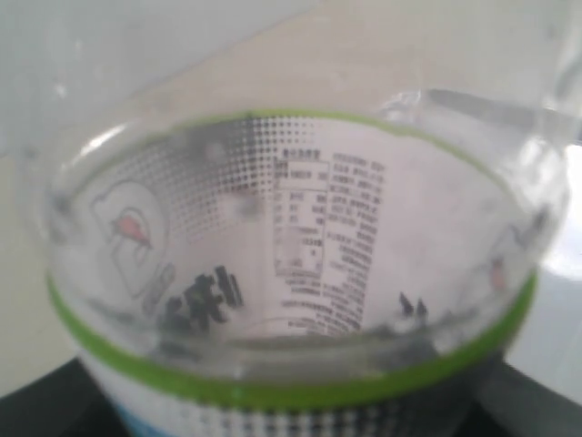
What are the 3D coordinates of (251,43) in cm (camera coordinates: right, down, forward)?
(-4.8, -19.7, 57.1)

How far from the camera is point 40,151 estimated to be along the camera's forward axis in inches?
15.74

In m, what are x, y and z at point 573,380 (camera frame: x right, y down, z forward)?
(0.119, 0.076, 0.190)

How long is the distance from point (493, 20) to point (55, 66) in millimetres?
485

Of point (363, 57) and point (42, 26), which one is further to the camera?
point (363, 57)

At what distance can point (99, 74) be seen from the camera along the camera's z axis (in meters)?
0.425

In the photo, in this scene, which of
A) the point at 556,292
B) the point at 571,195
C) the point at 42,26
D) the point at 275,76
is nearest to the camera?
the point at 556,292

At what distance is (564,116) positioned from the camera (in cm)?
35.7

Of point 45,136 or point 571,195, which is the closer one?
point 571,195

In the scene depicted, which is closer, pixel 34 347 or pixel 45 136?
pixel 34 347

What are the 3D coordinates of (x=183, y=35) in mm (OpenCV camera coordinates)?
(-114, -174, 482)

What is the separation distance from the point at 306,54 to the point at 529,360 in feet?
1.362

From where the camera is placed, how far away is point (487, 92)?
15.87 inches

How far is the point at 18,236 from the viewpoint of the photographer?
309 millimetres

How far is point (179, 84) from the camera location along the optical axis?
19.52 inches

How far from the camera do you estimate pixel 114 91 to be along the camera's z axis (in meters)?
0.445

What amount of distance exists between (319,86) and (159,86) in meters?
0.175

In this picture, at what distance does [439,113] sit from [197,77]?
268 mm

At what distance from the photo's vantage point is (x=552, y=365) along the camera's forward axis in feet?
0.643

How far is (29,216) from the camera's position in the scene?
1.076 ft

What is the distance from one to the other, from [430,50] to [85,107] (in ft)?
1.193

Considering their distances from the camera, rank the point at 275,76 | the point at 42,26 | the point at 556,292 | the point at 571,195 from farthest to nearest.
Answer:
the point at 275,76
the point at 42,26
the point at 571,195
the point at 556,292

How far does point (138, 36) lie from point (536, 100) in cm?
37.0
